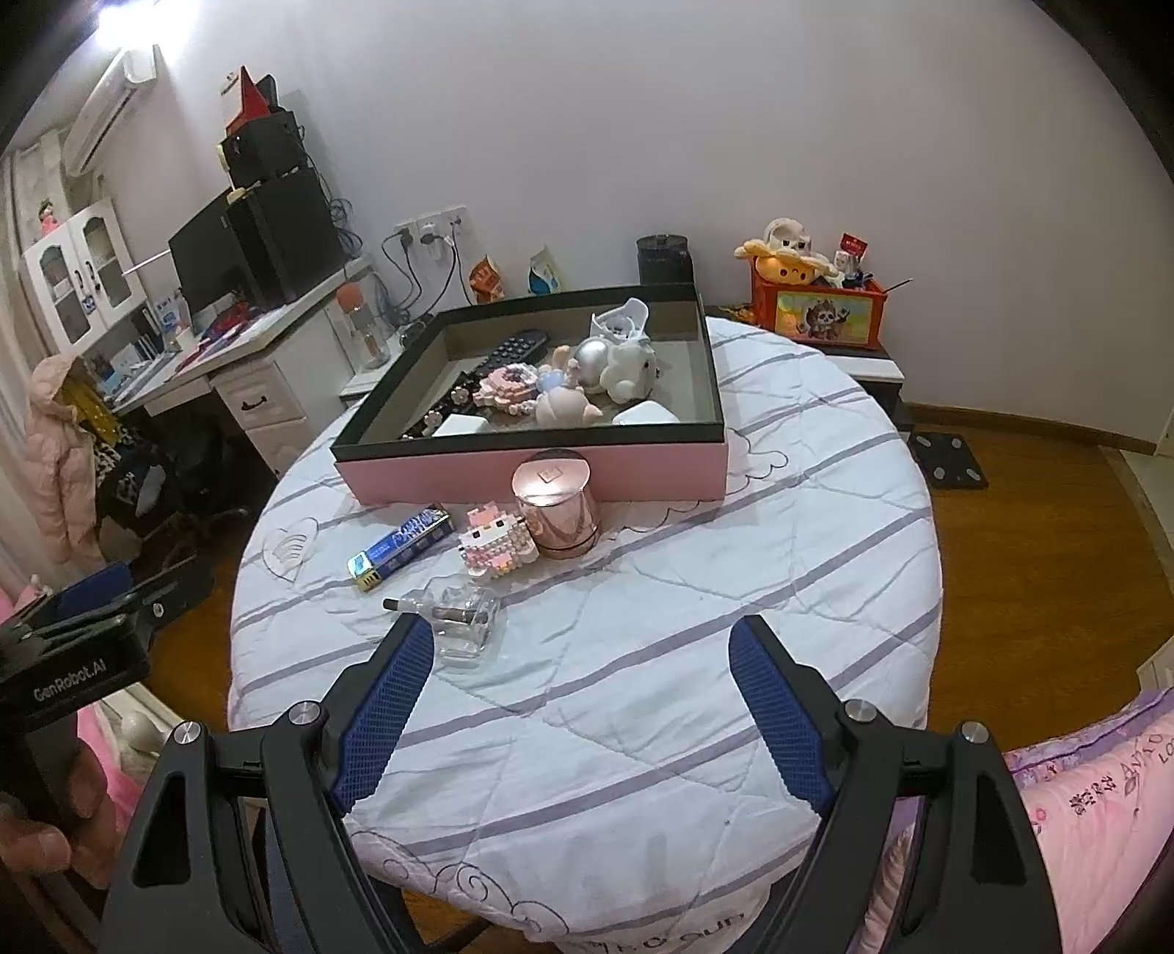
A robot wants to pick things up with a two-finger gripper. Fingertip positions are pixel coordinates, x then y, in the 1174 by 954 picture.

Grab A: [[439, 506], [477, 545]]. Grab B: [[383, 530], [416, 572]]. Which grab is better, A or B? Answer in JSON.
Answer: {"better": "B", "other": "blocked"}

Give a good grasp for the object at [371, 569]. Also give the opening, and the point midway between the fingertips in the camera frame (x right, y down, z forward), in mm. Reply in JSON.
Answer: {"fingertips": [[388, 528], [420, 567]], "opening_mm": 52, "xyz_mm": [-120, 29, 292]}

